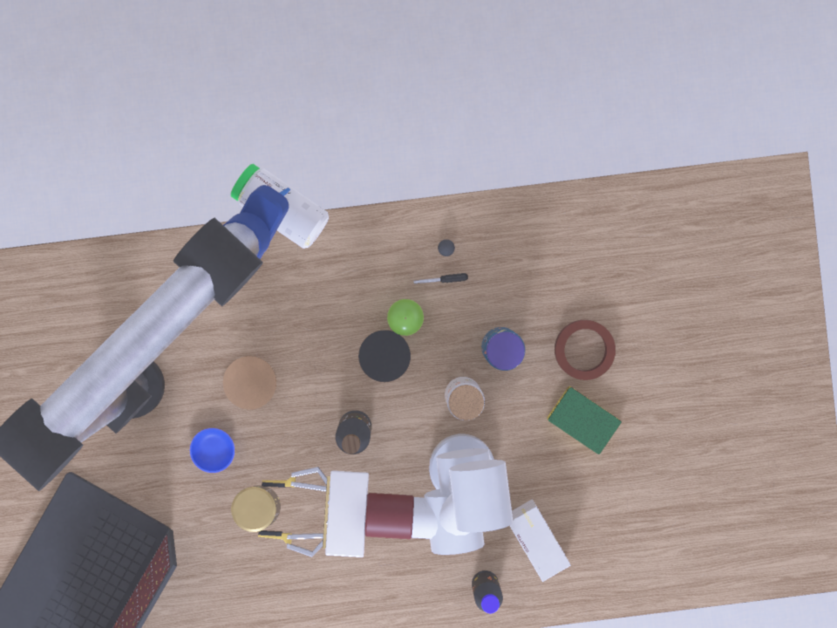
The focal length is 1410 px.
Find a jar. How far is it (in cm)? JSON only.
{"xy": [464, 399], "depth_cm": 239.6}
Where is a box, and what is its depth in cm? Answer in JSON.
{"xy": [538, 541], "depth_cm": 247.8}
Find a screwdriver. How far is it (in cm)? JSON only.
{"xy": [445, 278], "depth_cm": 251.2}
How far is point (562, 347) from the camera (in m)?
2.511
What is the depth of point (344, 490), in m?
2.370
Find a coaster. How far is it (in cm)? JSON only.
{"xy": [384, 356], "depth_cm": 252.7}
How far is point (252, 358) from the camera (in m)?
2.524
